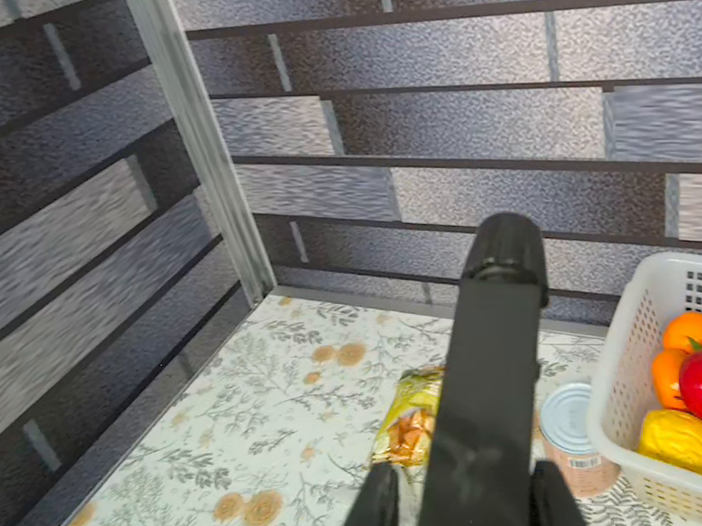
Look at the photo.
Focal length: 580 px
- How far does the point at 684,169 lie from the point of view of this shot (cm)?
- It's roughly 56.2 centimetres from the lens.
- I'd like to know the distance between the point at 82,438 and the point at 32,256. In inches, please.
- 8.7 inches or so.
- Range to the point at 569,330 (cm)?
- About 72.5 centimetres.
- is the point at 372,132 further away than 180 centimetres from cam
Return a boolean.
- false
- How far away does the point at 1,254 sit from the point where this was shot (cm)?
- Looks like 68.0 centimetres.
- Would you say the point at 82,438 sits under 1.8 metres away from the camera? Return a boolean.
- true
